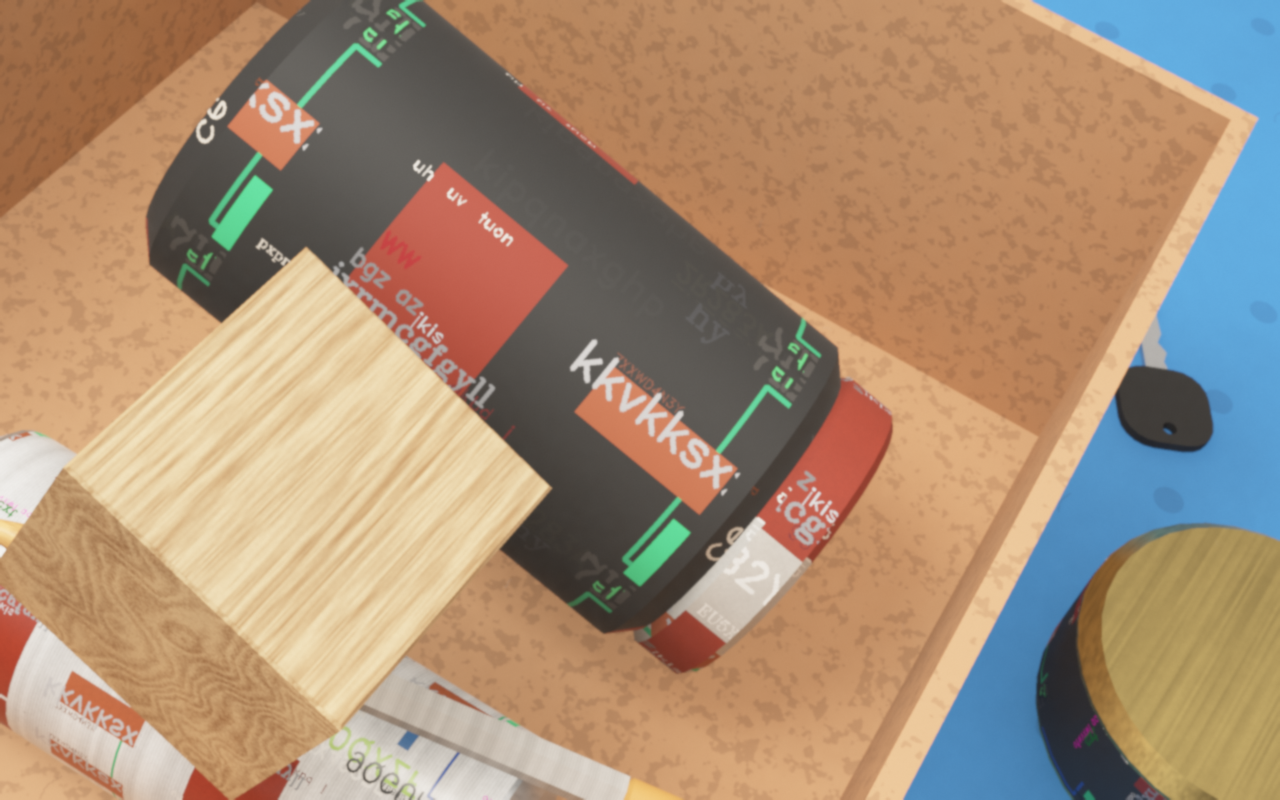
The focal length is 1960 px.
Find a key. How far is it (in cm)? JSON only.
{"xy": [1162, 402], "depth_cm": 53.3}
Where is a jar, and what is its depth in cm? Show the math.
Location: (536, 315)
Edge pixels: (228, 85), (812, 560)
Size in the image = √((812 - 228)² + (560 - 85)²) = 753 px
Real size ≈ 15.0 cm
Depth = focal length · real size / size in the image = 1960 · 15.0 / 753 = 39.0 cm
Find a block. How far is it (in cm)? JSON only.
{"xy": [269, 528], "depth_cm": 31.3}
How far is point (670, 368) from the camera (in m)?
0.392
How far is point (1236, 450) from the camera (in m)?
0.532
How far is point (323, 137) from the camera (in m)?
0.384
